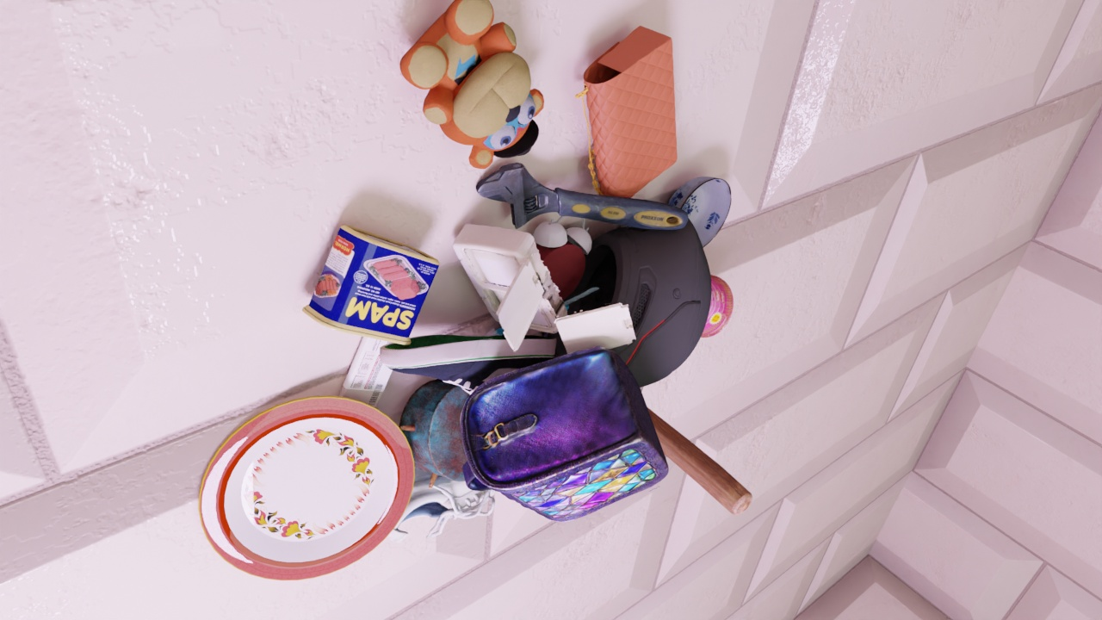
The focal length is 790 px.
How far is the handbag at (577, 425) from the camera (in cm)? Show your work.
Edge pixels: (464, 472), (649, 410)
Real span parallel to the image plane: about 22.1 cm
Span in the image = sqrt((649 - 464)^2 + (472 - 410)^2) = 195 px
Depth = focal length * real span / span in the image = 790 * 22.1 / 195 = 89.5 cm
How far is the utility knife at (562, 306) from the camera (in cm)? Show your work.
Edge pixels: (498, 334), (599, 288)
Real span parallel to the image plane: about 13.5 cm
Span in the image = sqrt((599 - 498)^2 + (334 - 288)^2) = 111 px
Depth = focal length * real span / span in the image = 790 * 13.5 / 111 = 96.1 cm
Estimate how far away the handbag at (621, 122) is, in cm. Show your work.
Edge pixels: (625, 37), (632, 196)
Real span parallel to the image plane: about 18.1 cm
Span in the image = sqrt((632 - 625)^2 + (196 - 37)^2) = 159 px
Depth = focal length * real span / span in the image = 790 * 18.1 / 159 = 89.9 cm
